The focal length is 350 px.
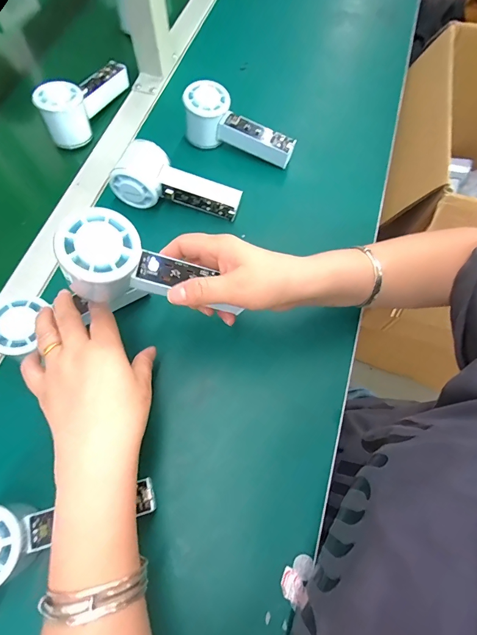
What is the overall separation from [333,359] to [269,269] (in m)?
0.147

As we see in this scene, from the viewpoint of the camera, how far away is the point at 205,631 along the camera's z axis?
28.5 centimetres

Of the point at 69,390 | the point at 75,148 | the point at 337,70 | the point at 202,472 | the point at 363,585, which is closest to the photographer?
the point at 363,585

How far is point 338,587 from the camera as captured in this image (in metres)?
0.217

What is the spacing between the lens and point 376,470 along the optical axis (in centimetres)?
25.3

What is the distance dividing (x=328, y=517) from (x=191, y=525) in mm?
133

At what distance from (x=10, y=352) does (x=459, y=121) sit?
1.062 metres

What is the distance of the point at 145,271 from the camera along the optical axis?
276 mm

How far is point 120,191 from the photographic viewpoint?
41.6 cm

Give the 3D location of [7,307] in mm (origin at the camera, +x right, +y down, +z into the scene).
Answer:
(-213, -9, 322)

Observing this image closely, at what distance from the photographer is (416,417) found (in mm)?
294

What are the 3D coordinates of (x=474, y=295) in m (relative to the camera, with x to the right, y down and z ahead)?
(0.204, -0.019, 0.303)

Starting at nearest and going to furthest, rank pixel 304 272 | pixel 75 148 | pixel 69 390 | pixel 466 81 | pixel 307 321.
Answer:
pixel 69 390 < pixel 304 272 < pixel 307 321 < pixel 75 148 < pixel 466 81

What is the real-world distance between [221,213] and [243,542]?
13.72 inches

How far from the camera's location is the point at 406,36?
54.4 cm

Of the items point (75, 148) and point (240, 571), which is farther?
point (75, 148)

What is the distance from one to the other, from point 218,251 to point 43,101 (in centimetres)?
32.8

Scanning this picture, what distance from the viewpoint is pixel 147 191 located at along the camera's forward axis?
15.94 inches

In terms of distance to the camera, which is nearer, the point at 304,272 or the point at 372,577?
the point at 372,577

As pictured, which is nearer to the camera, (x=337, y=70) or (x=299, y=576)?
(x=299, y=576)

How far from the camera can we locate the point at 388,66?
56.1cm

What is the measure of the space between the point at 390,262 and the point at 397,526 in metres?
0.225

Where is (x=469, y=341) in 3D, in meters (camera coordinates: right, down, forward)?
(0.206, 0.021, 0.313)
